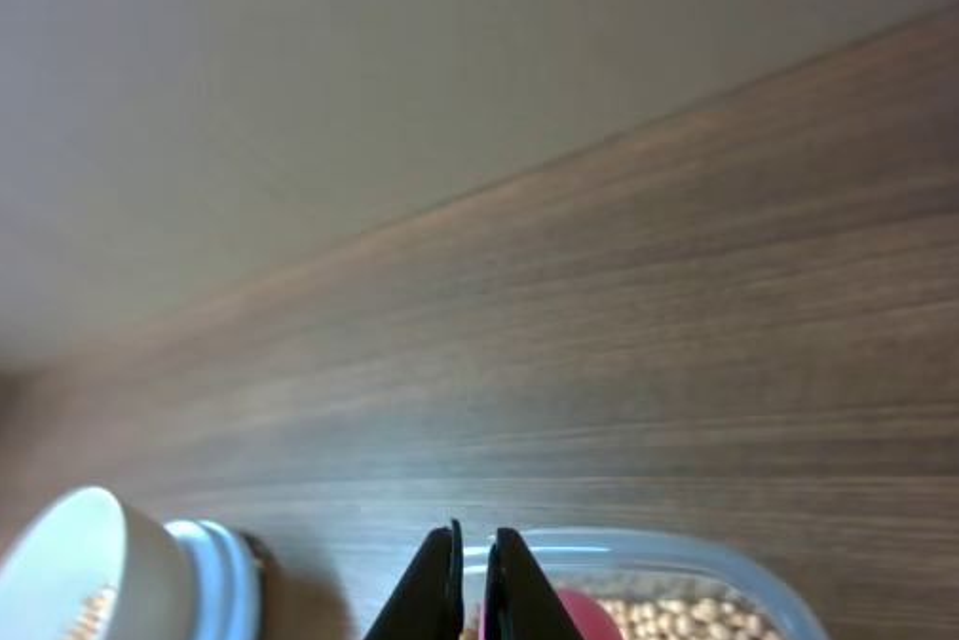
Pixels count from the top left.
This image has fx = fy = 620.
Q: For alignment with the white bowl @ (92, 544), is a rightward move of the end effector required? Answer in JSON.
A: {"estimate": false}
Q: Ignoring left-right and up-down, how far ahead of the fingers along the gripper's pointing direction is the white bowl @ (92, 544) in inches? Answer in JSON.
A: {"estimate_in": 9.5}
